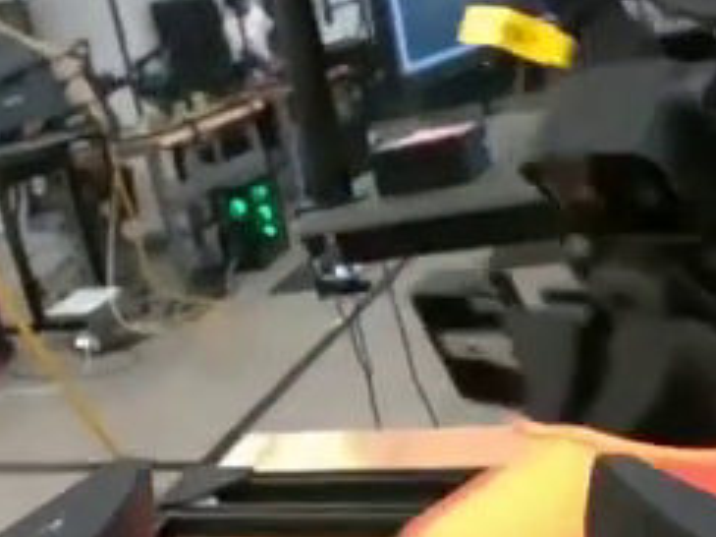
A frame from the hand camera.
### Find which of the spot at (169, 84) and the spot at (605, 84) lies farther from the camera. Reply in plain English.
Of the spot at (169, 84) and the spot at (605, 84), the one sitting further away is the spot at (169, 84).

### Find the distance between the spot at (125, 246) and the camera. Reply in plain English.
The range from the camera to the spot at (125, 246) is 479 centimetres.

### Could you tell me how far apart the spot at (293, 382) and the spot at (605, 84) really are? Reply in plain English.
As the crow flies, the spot at (293, 382) to the spot at (605, 84) is 324 centimetres.

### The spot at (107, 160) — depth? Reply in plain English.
Looking through the camera, the spot at (107, 160) is about 467 centimetres away.

